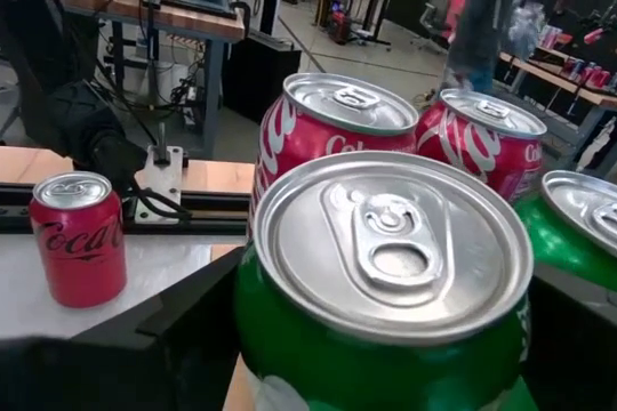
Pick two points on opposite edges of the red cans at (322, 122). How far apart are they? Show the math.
Actual span ~ 6.2 cm
Edge pixels: (259, 143), (402, 97)
Apparent span = sqrt((402 - 259)**2 + (143 - 97)**2) = 150 px
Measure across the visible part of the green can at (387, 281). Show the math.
Actual span ~ 5.9 cm
Edge pixels: (237, 281), (529, 281)
Apparent span = 529 - 237 = 292 px
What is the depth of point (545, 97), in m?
3.084
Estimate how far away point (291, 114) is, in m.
0.130
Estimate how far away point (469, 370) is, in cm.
6.7
